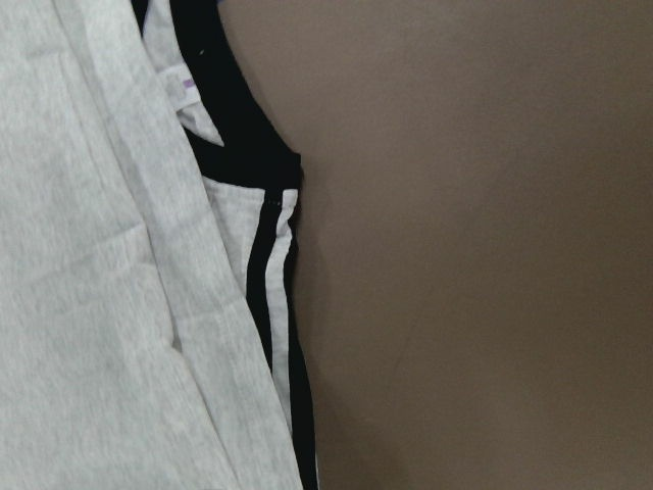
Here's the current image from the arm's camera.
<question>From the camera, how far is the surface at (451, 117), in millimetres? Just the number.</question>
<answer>250</answer>
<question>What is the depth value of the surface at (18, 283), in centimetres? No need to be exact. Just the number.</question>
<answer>28</answer>
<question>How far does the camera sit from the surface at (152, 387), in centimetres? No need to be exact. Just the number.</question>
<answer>26</answer>
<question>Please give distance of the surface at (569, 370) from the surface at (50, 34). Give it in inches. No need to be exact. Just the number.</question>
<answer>14</answer>
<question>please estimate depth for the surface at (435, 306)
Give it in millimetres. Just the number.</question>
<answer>243</answer>
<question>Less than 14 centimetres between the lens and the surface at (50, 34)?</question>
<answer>no</answer>
